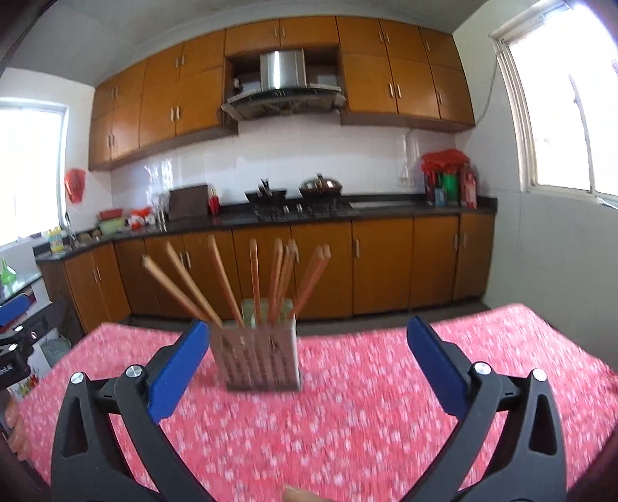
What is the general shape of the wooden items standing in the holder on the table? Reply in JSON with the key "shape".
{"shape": "long thin sticks"}

How far off is the red flowered tablecloth at (347, 416) from whoever took this picture in m? Number only.
0.29

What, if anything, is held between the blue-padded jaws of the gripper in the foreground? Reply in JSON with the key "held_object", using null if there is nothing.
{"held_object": null}

In terms of distance to the camera, which is greater: the slotted utensil holder at (260, 355) or the point at (450, 336)?
point at (450, 336)

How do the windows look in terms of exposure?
Overexposed, bright white

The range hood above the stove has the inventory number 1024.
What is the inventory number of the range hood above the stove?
The range hood's inventory number is 1024.

